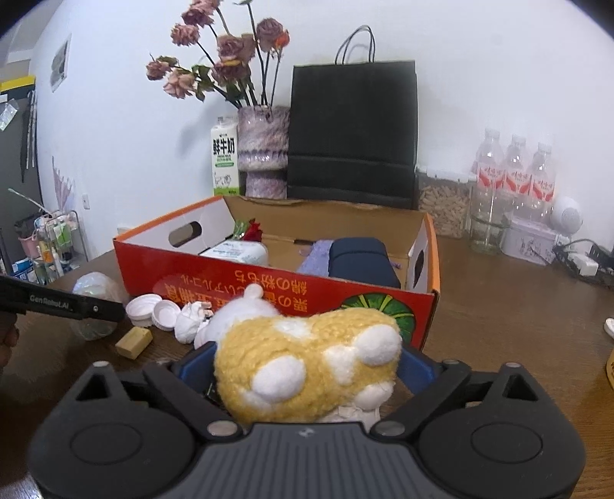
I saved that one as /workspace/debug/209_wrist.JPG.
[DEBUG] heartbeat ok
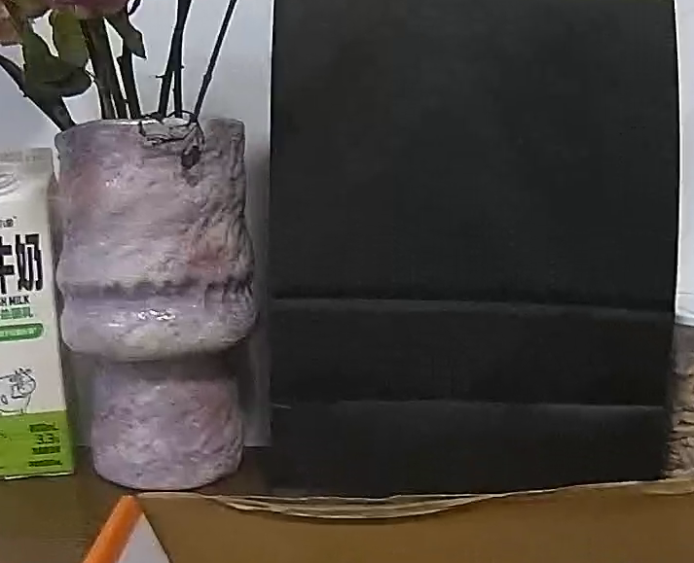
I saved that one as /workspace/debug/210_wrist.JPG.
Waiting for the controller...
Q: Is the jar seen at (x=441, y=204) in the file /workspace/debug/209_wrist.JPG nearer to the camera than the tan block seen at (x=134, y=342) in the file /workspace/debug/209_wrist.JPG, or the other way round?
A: tan block
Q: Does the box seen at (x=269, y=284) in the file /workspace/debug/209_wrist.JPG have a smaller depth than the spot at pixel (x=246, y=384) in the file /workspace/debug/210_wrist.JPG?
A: Yes
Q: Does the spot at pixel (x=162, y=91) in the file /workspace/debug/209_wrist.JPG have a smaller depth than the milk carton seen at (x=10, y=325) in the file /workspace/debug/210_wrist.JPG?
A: No
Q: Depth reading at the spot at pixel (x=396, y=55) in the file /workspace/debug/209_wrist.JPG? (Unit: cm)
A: 45.8
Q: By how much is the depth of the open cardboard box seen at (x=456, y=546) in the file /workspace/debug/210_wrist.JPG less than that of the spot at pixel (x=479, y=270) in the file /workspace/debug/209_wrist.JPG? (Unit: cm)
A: 7.6
